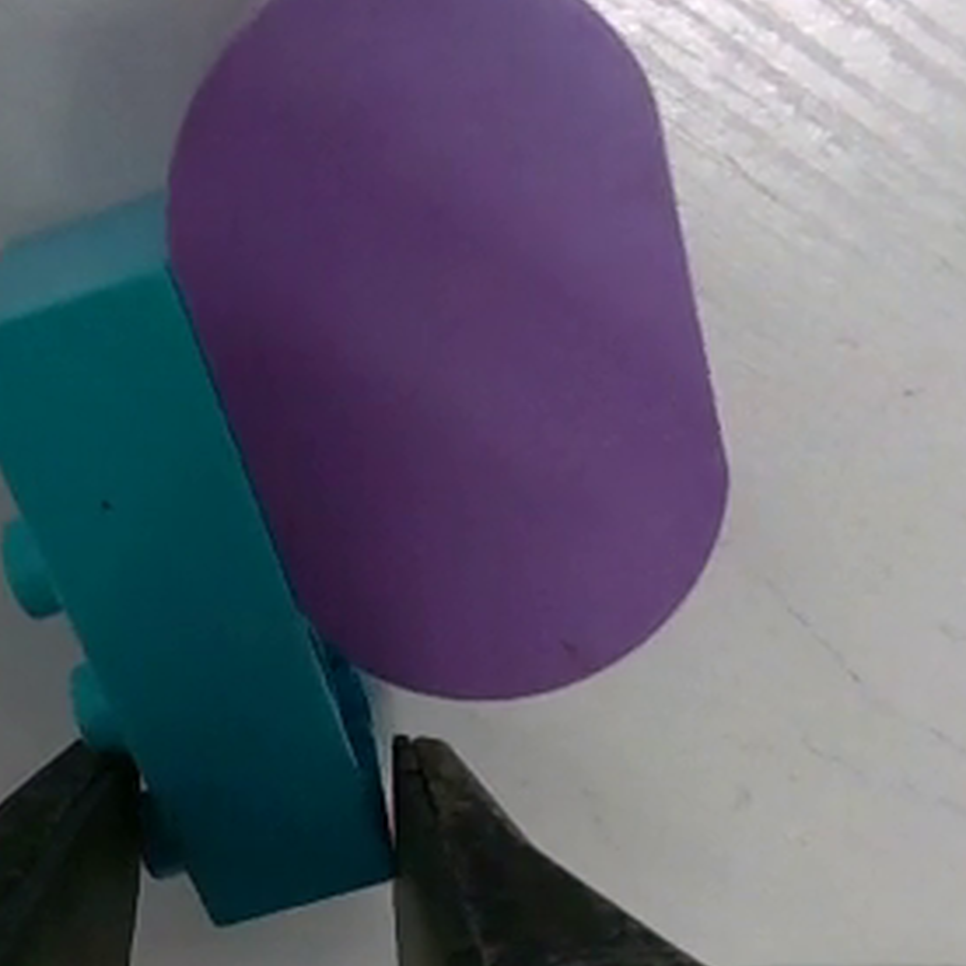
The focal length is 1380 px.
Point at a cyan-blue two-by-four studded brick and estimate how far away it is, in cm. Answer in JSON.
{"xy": [71, 372], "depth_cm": 11.2}
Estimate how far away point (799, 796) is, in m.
0.171
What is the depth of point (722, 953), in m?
0.183
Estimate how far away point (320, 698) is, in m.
0.127
